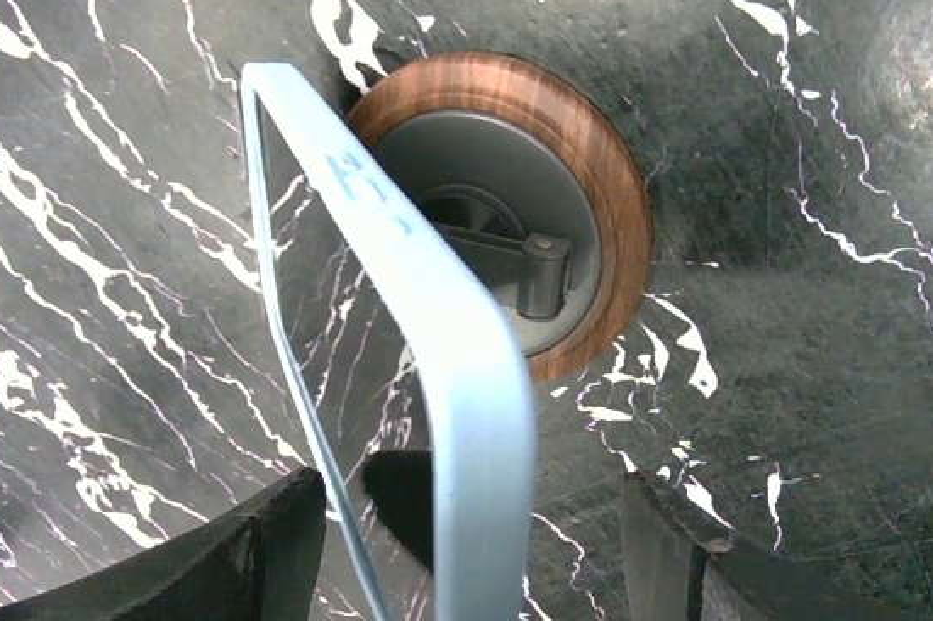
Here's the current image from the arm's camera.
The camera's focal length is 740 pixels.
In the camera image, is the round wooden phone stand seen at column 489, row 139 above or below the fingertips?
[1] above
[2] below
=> 1
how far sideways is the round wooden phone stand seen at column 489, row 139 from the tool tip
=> 4 millimetres right
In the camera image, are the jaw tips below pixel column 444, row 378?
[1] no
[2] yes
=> 2
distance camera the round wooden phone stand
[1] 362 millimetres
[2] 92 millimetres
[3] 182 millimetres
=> 3
